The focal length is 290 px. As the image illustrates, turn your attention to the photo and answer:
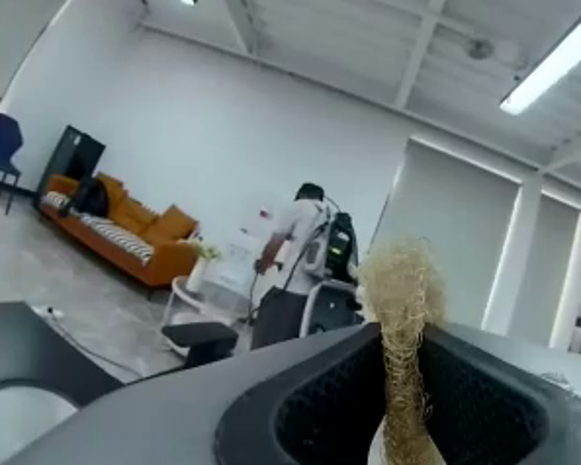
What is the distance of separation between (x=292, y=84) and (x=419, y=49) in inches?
68.05

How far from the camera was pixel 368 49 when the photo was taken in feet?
7.977

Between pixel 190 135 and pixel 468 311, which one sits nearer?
pixel 468 311

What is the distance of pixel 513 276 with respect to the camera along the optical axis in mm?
2711

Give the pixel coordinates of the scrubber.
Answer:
[403,356]

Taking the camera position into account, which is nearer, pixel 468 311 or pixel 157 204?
pixel 468 311

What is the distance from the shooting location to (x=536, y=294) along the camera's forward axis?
269.2 cm

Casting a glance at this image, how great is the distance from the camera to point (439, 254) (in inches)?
115.98

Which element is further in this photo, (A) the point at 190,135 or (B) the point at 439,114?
(A) the point at 190,135

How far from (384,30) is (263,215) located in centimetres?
204.3

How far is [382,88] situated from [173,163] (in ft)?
8.151

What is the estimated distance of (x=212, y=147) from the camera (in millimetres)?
3350

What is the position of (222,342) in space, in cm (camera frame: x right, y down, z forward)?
(-8.6, 13.3, 37.5)

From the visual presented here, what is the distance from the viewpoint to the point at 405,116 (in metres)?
3.052

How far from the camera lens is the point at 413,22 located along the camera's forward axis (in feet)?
5.931

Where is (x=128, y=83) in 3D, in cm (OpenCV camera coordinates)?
(-219.3, -178.1, 356.9)

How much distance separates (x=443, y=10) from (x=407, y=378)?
7.818 ft

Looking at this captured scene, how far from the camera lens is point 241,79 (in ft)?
11.045
